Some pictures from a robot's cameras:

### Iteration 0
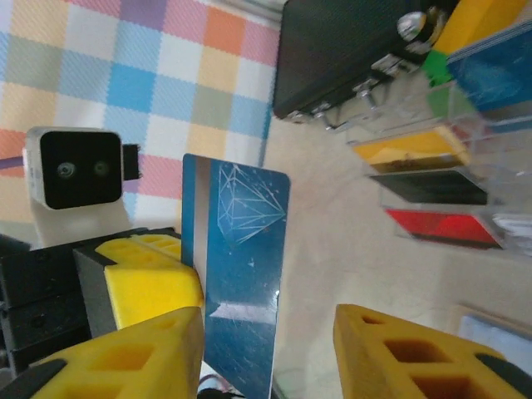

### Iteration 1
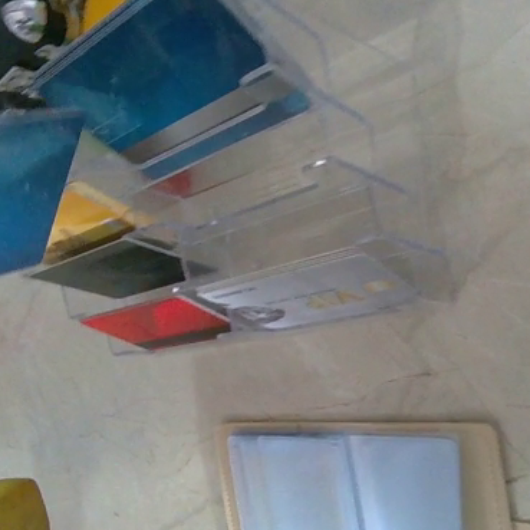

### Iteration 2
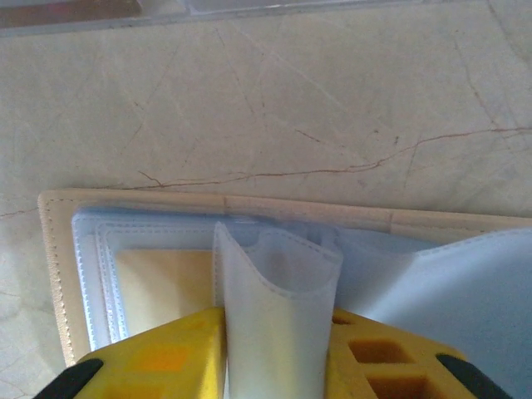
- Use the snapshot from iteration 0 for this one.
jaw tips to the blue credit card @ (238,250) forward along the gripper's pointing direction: 2.6 centimeters
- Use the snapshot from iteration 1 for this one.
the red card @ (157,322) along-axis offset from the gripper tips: 18.9 centimeters
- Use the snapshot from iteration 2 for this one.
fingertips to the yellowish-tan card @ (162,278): 3.2 centimeters
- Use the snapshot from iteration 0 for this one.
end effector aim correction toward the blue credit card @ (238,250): left 1.0 centimeters, up 0.7 centimeters
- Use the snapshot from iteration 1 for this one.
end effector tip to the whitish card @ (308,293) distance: 14.9 centimeters
